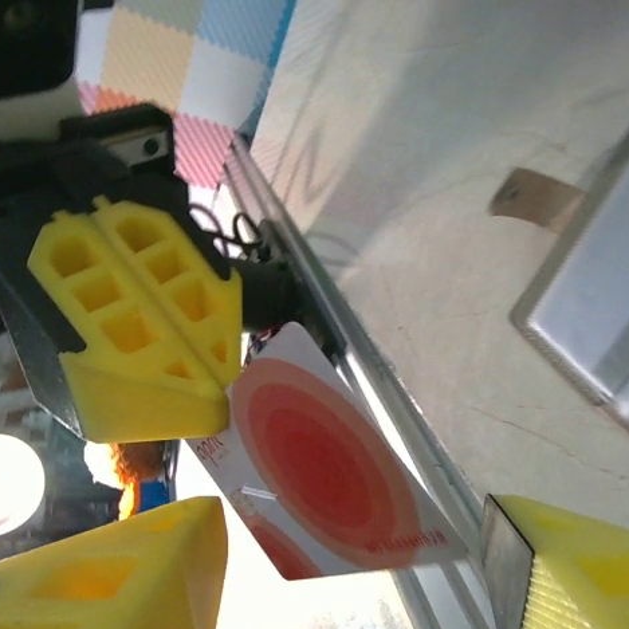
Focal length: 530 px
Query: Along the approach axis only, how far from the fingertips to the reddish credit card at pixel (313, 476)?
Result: 2.4 cm
